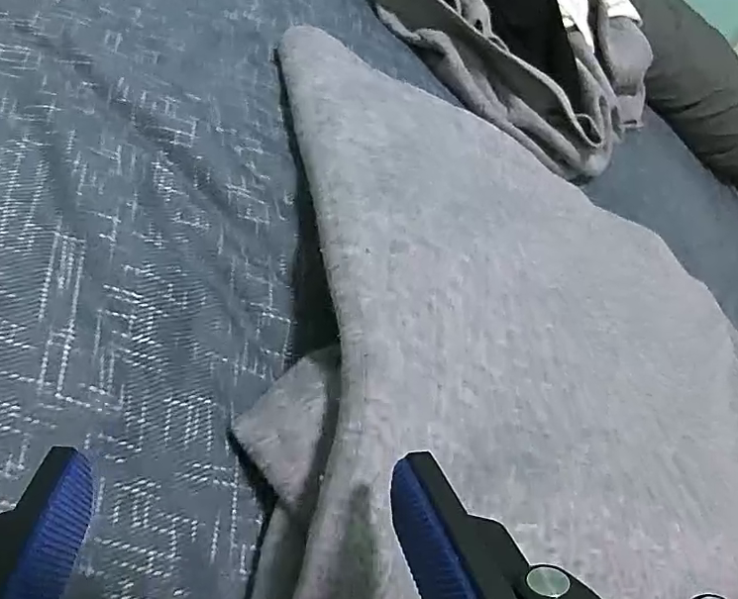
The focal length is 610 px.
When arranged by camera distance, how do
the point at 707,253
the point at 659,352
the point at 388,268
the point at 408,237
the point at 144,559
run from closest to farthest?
1. the point at 144,559
2. the point at 388,268
3. the point at 408,237
4. the point at 659,352
5. the point at 707,253

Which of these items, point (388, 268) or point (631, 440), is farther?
point (631, 440)

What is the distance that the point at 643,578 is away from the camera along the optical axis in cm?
20.7

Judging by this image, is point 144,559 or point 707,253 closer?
point 144,559

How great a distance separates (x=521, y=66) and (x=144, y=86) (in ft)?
0.959

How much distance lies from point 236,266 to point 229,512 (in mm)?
79

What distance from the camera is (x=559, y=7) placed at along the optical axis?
1.682 ft

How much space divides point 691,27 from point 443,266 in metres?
1.005

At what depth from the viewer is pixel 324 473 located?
14.3cm

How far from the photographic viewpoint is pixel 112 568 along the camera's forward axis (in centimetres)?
12.4

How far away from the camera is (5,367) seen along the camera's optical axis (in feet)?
0.420

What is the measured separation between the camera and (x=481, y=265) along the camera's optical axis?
25.3 centimetres

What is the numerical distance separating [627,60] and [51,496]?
809 millimetres

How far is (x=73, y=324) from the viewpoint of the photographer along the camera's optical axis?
147 mm

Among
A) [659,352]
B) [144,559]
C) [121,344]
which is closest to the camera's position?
[144,559]

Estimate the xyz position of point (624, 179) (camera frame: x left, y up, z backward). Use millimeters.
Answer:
(-281, 125, -611)

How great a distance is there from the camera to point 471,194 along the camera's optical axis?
0.289 meters

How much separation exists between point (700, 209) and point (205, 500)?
0.883 m

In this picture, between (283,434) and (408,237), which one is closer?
(283,434)

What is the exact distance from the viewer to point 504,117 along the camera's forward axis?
42.4 cm

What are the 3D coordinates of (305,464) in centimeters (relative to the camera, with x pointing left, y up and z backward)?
(1.5, -4.2, -15.1)

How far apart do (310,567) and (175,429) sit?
0.174 feet

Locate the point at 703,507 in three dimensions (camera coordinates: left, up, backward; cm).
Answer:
(-18.5, -10.8, -27.8)
